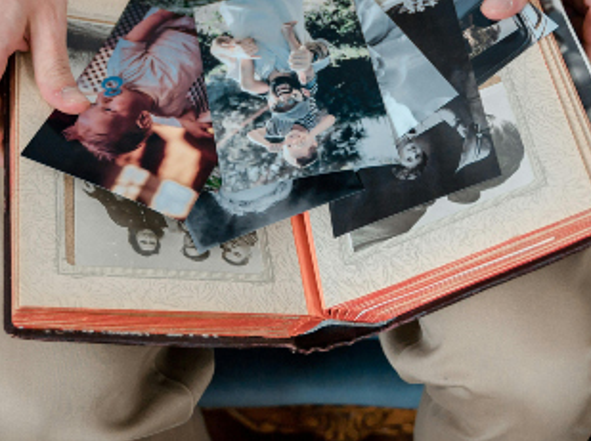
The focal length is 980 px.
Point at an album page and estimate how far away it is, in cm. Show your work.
Position in the image: (127, 245)
Endpoints: (8, 188), (303, 314)
Size in the image = √((303 - 8)² + (314 - 188)²) = 321 px
True size ≈ 20.4 cm
Distance = focal length · true size / size in the image = 980 · 20.4 / 321 = 62.3 cm
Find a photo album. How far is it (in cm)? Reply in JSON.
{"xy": [306, 157], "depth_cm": 63.1}
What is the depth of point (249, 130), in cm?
64.8
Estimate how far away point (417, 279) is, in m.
0.608
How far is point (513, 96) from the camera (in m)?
0.643
